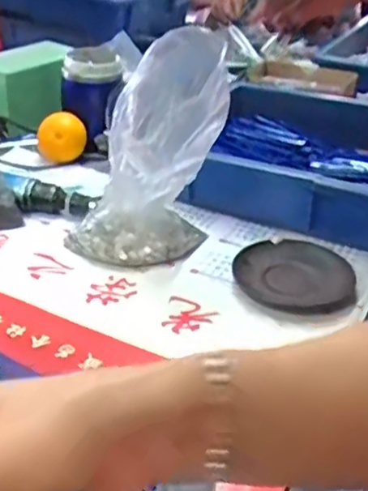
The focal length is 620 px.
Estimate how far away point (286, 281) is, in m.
0.594
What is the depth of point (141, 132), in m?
0.532
